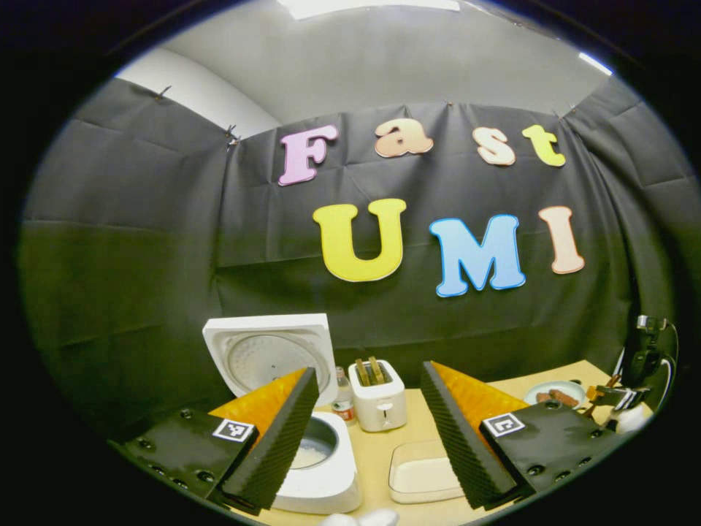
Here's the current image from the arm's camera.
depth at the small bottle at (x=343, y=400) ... 55.0 centimeters.
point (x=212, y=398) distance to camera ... 74.2 centimeters.
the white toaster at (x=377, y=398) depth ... 48.1 centimeters.
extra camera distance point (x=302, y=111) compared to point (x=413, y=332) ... 135.7 centimeters.
